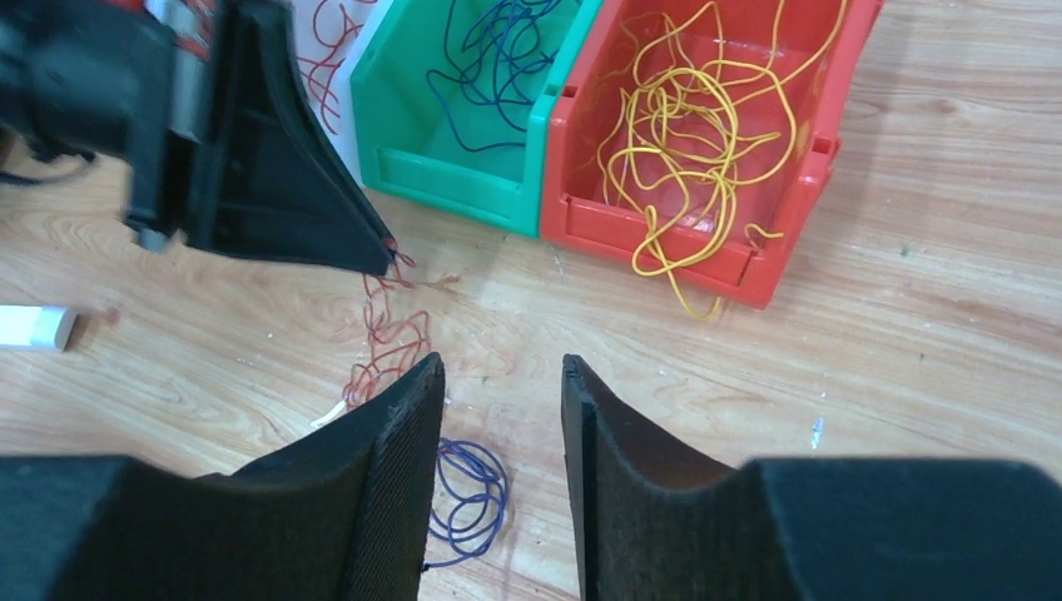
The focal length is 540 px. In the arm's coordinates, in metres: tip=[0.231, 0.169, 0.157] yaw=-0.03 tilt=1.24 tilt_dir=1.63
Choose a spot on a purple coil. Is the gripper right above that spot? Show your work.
Purple coil: pixel (470, 488)
Going straight down, the gripper lands at: (584, 431)
Offset right in the picture ≈ -0.063 m
Offset up in the picture ≈ -0.029 m
Picture right, in the arm's axes = (cos(yaw), sin(yaw)) = (cos(-0.03), sin(-0.03)) = (1.000, -0.030)
Picture up, in the arm's axes = (-sin(yaw), cos(yaw)) = (0.030, 1.000)
Move = offset right · picture right + offset up · picture up = -0.063 · (1.000, -0.030) + (-0.029) · (0.030, 1.000) = (-0.064, -0.027) m
New position = tip + move = (0.231, 0.169) + (-0.064, -0.027) = (0.167, 0.142) m
Distance to move = √((-0.064)² + (-0.027)²) = 0.069 m
Lined up (within 0.02 m)? 0.069 ≥ 0.02, so no
